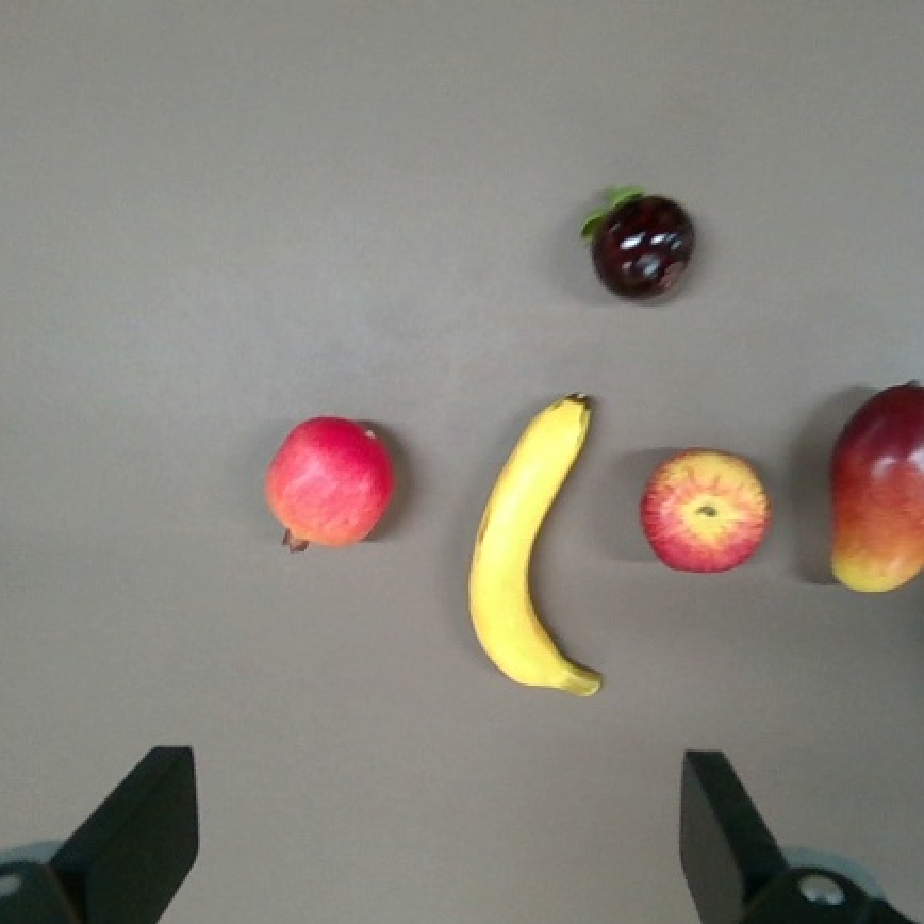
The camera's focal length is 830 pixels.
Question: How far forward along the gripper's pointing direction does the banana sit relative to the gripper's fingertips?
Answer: 34.5 centimetres in the pointing direction.

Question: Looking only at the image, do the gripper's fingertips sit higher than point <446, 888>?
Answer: Yes.

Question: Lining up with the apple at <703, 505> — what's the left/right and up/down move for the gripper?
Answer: Shift it 12.9 centimetres to the right and 2.3 centimetres up.

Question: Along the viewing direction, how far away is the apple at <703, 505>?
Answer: The apple at <703, 505> sits about 46.2 centimetres away.

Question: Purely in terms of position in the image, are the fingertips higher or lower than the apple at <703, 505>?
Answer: The fingertips are lower in the image.

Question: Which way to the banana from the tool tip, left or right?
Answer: Right, I think.

